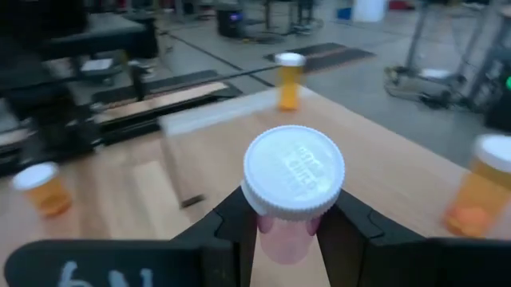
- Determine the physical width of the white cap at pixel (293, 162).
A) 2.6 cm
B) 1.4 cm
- A
